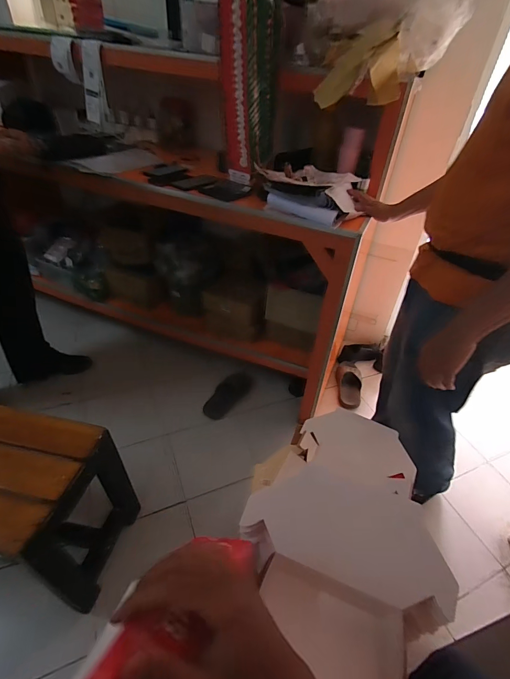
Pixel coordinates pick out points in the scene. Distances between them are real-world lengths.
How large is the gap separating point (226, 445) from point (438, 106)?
1.44 metres

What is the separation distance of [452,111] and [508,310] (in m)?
0.97

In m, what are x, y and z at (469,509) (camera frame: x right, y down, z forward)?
(0.749, 0.595, 1.132)

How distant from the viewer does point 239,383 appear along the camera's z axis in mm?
1483

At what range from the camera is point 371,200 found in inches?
39.94

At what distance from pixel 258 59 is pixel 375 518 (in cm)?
114.5

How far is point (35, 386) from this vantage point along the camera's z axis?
1386 millimetres

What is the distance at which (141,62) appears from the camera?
1.17m

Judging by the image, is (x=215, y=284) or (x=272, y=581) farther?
(x=215, y=284)

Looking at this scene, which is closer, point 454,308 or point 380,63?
point 454,308

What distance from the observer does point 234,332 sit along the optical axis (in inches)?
59.18

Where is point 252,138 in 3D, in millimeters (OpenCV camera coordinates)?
(-4, -572, 979)

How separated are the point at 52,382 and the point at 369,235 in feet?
4.75

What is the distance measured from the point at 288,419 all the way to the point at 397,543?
2.174 ft

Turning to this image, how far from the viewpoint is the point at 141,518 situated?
1.09 m

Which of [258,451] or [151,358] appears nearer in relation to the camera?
[258,451]

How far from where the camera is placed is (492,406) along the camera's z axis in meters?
1.51

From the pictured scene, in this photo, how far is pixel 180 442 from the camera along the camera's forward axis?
4.027ft

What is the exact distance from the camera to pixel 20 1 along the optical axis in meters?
1.46

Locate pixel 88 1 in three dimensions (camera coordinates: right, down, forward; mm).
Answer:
(-616, -1256, 1314)

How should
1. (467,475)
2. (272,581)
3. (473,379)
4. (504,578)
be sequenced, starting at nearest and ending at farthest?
(272,581), (473,379), (504,578), (467,475)

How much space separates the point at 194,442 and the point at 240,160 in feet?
3.13

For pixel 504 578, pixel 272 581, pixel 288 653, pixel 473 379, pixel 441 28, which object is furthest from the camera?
pixel 504 578
